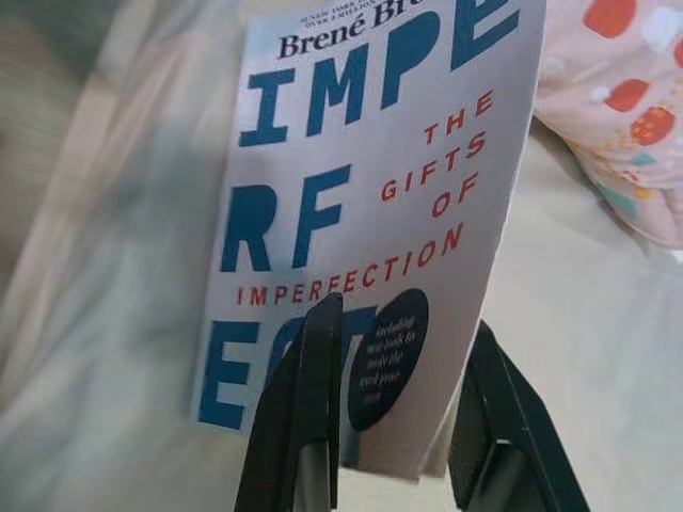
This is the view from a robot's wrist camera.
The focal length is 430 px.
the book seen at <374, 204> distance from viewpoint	5.5 inches
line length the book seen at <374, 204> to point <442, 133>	1.2 inches
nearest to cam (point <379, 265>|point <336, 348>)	point <336, 348>
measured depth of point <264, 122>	7.4 inches
